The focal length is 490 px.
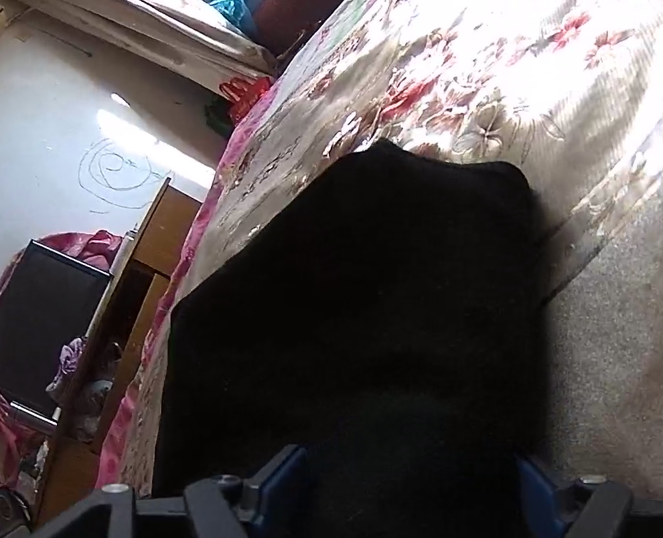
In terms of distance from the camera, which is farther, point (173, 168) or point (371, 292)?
point (173, 168)

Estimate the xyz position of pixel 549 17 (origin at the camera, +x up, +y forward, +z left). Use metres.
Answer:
(0.163, 0.262, -0.127)

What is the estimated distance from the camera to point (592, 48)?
20.6 cm

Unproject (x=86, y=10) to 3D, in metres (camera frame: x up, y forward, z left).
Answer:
(1.424, 2.201, 1.357)

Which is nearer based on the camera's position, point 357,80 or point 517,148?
point 517,148

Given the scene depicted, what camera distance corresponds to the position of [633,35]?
18.1 cm

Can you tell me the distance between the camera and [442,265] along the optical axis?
158mm

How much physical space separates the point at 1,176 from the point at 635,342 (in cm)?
241.3

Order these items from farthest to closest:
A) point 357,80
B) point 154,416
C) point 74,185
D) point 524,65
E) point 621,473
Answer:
point 74,185 > point 154,416 > point 357,80 > point 524,65 > point 621,473

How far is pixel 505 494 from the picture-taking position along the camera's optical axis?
0.110 meters

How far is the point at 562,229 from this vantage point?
16.9 cm

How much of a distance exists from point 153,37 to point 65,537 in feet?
8.756

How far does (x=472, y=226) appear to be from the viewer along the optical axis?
0.163 meters

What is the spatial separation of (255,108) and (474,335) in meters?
1.470

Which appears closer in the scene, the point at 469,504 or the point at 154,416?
the point at 469,504

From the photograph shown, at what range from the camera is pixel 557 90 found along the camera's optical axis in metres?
0.215

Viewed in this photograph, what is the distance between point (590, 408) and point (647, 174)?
84mm

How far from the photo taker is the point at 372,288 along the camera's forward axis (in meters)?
0.164

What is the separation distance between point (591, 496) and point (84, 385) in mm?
1583

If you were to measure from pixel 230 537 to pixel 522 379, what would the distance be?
9.4 cm

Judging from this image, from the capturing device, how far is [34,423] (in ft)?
4.299

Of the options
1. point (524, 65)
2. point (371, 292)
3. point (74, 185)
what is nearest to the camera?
point (371, 292)

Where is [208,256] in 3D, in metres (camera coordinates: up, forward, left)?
(0.021, 0.712, 0.178)
